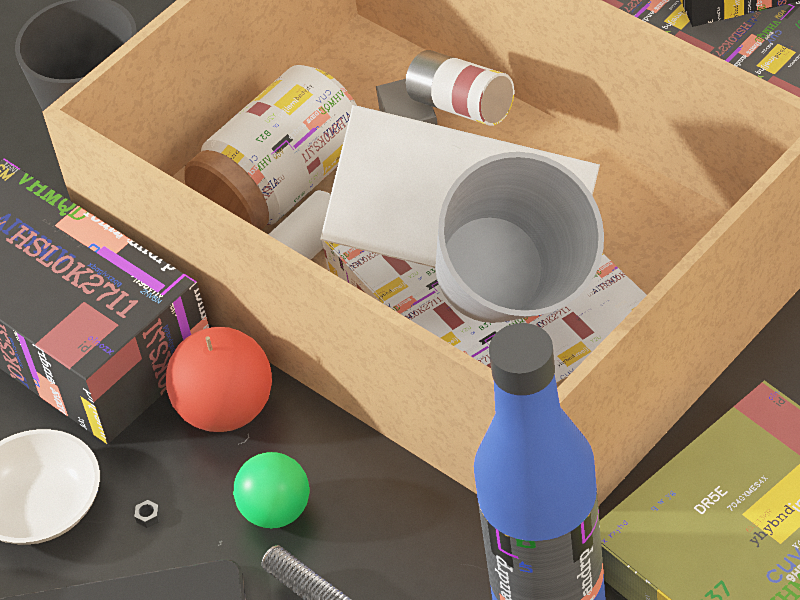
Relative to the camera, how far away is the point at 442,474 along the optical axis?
1361 millimetres

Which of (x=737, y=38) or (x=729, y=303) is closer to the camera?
(x=729, y=303)

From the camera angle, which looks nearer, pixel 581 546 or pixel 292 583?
pixel 581 546

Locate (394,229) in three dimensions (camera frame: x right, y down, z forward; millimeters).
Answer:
(-3, -40, 1344)

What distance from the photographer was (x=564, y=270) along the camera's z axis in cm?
129.8

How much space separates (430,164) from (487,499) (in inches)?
9.39

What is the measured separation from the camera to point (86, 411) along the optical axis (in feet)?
4.552

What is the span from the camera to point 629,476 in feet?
4.416

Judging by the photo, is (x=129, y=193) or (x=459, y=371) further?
(x=129, y=193)

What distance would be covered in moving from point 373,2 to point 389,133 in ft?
0.866

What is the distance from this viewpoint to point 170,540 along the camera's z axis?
135.2 cm

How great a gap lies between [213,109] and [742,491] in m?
0.448

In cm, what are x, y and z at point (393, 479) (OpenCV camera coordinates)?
(-0.4, 10.2, 136.2)

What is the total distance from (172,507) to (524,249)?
0.818ft

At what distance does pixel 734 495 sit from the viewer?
1.288 meters

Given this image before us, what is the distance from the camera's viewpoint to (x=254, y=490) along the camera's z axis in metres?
1.321

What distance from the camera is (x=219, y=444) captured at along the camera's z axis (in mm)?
1392
